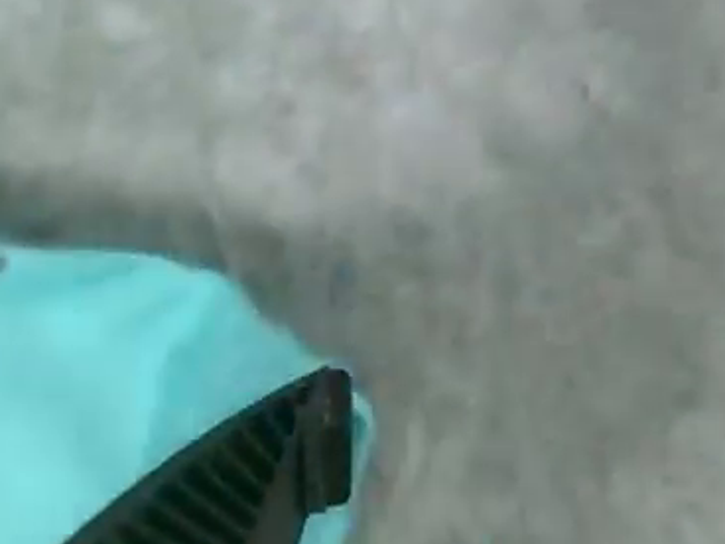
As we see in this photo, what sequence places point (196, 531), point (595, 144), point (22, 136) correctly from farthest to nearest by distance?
point (595, 144) > point (22, 136) > point (196, 531)

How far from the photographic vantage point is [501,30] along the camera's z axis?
0.176 m

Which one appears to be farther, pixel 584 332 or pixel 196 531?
pixel 584 332

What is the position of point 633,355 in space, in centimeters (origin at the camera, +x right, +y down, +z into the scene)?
(5.8, 1.8, 18.9)

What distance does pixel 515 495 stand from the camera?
18.5 centimetres

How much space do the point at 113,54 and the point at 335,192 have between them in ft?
0.153

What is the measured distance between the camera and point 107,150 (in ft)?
0.526

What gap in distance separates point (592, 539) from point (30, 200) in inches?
5.17

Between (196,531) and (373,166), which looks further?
(373,166)

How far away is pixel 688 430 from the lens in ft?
0.636

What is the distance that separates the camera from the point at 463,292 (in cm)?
17.8

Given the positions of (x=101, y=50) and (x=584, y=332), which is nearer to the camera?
(x=101, y=50)

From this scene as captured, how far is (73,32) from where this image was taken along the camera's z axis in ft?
0.517

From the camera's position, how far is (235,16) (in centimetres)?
16.4

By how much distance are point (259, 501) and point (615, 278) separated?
0.355 ft

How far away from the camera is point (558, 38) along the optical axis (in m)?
0.180

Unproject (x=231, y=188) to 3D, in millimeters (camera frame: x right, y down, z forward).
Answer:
(-24, -16, 166)

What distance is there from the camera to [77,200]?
0.524ft

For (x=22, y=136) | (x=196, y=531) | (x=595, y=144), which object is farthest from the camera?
(x=595, y=144)

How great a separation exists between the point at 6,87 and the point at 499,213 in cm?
9.4

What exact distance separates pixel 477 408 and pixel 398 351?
0.069 ft

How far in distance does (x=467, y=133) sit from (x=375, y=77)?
0.022 m

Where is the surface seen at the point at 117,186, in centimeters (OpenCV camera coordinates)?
(-4.4, -1.5, 16.1)
